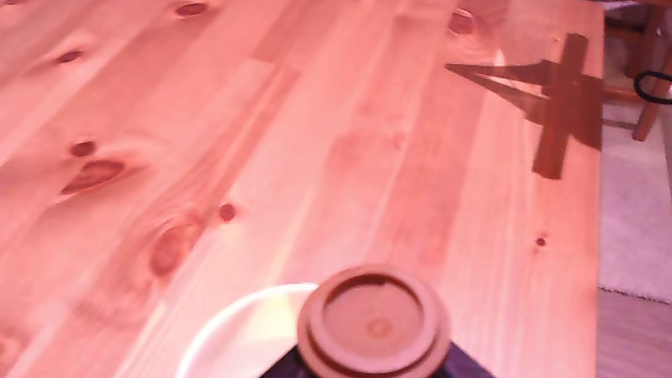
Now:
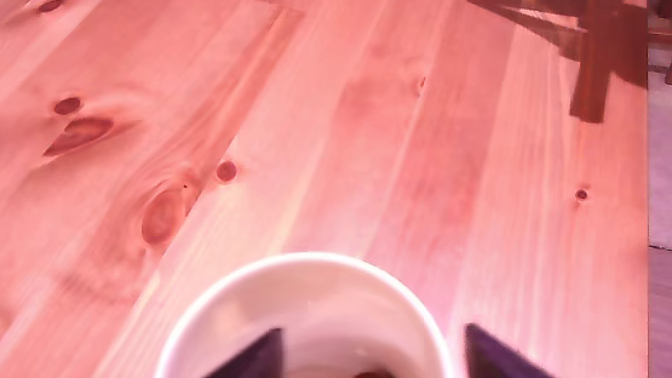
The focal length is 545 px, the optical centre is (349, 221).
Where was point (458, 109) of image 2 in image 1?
[434, 163]
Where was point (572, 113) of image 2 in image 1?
[534, 169]
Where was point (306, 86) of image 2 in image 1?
[300, 138]
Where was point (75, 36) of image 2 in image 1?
[91, 86]
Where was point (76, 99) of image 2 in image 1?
[92, 143]
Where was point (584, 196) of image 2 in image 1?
[542, 243]
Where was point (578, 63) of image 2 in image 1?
[541, 126]
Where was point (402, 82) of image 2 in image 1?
[386, 138]
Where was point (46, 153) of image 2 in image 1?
[63, 191]
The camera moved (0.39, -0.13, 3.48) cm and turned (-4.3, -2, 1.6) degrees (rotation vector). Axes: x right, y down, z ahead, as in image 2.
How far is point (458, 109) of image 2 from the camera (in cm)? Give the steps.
Same point in image 1: (434, 163)
Lens distortion: small
With the camera's turn undone = (434, 163) rotated by (4.3, 2, -1.6) degrees = (452, 118)
Shift in y = 118 - 109 = 9 px, too small to triangulate
Depth ≈ 32.8 cm
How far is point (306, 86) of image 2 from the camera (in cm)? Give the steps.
Same point in image 1: (300, 138)
Lens distortion: small
With the camera's turn undone = (300, 138) rotated by (4.3, 2, -1.6) degrees = (316, 97)
Shift in y = 97 - 86 = 11 px
Pixels from centre = 97 - 221 = -124 px
Depth = (focal length * move down - pixels from centre * move ahead) / shift = (545 * (-0.13) - (-124) * 3.48) / 11 = (-70.85 - (-431.52)) / 11 = 360.67 / 11 = 32.8 cm
